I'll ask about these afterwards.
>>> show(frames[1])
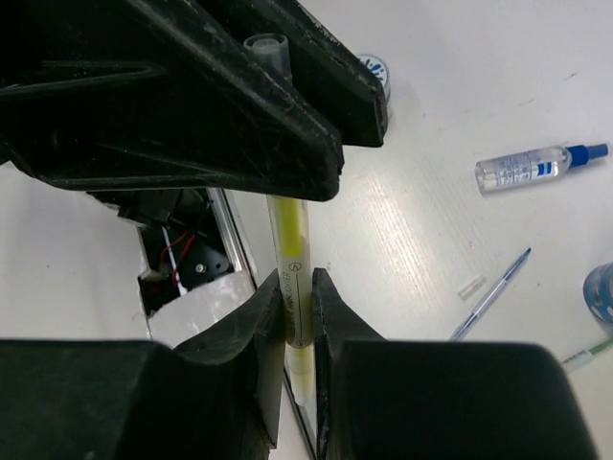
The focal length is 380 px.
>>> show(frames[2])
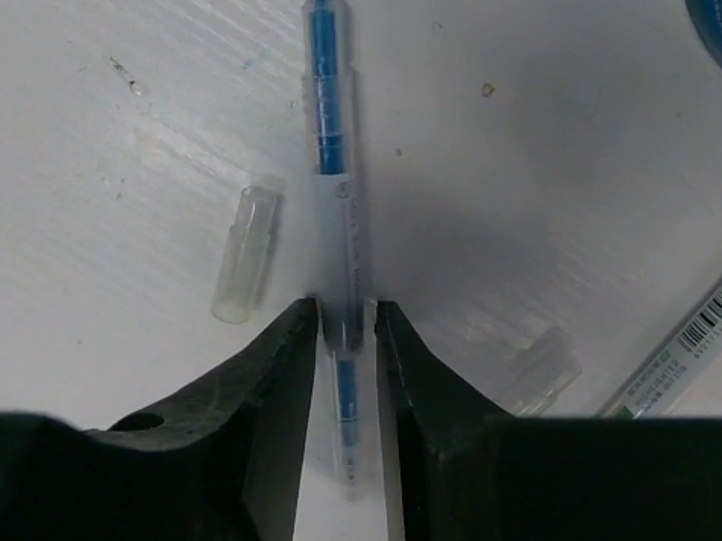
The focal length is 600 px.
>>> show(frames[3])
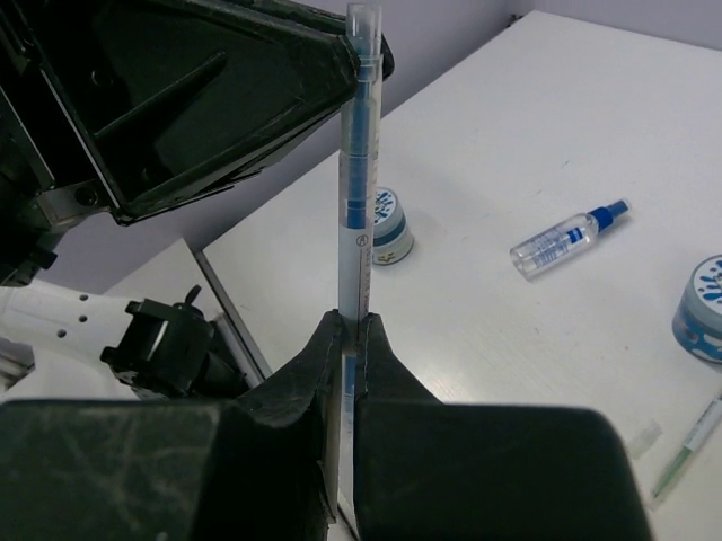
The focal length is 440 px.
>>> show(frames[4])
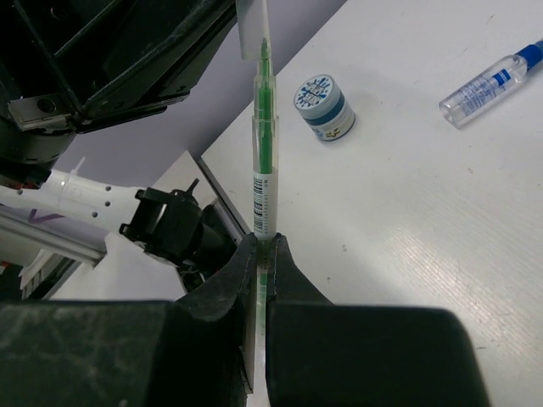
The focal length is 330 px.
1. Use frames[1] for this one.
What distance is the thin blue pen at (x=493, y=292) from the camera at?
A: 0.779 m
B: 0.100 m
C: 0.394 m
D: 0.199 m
C
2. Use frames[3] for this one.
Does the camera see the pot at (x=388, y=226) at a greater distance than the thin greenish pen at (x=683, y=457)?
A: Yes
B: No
A
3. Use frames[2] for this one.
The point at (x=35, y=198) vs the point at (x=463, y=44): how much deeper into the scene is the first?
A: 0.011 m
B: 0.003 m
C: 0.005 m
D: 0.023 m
D
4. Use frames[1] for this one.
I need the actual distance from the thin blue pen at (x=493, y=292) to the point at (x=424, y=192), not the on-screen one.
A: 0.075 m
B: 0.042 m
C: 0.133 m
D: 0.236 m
C
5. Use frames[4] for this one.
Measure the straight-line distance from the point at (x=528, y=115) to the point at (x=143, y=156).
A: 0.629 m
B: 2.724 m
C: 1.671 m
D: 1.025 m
A
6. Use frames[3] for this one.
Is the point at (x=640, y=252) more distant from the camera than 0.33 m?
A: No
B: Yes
B
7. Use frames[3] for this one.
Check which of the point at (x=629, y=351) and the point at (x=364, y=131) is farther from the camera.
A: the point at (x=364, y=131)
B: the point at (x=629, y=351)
B
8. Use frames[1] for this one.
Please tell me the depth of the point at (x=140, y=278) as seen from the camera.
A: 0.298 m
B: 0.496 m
B
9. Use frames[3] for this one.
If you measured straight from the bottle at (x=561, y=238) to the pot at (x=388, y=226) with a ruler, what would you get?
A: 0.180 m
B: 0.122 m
A
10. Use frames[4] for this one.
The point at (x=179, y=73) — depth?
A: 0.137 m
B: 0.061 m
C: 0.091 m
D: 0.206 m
A
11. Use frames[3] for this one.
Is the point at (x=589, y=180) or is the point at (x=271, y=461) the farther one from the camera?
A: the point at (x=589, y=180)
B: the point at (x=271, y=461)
A
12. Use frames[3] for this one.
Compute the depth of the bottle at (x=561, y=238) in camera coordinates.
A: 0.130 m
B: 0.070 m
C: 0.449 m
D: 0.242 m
C
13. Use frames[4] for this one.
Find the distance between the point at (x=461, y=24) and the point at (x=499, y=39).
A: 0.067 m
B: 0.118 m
A
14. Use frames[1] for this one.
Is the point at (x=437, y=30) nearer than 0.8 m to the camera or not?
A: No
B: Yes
B
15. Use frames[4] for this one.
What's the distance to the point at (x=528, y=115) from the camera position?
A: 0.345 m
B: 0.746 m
A
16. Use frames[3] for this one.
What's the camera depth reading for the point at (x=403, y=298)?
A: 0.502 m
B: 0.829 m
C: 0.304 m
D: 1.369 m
A
